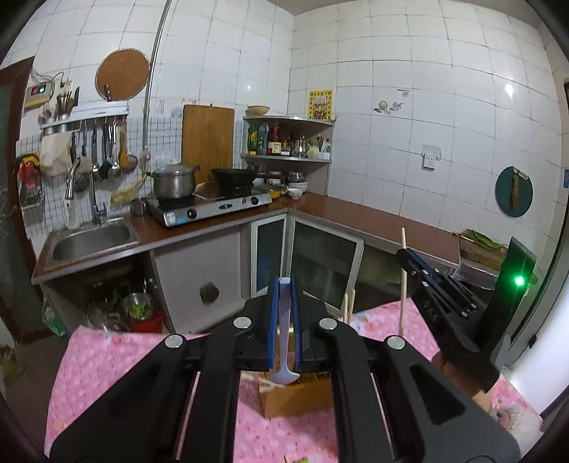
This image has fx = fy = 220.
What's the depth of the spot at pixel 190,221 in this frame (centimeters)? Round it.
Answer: Maybe 106 centimeters.
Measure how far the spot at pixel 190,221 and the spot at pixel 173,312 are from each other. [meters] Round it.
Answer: They're about 0.52 meters apart.
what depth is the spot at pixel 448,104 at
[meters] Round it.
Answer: Approximately 1.03 meters.
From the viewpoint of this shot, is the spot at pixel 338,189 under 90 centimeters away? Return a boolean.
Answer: False
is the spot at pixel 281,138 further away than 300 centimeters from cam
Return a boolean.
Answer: False
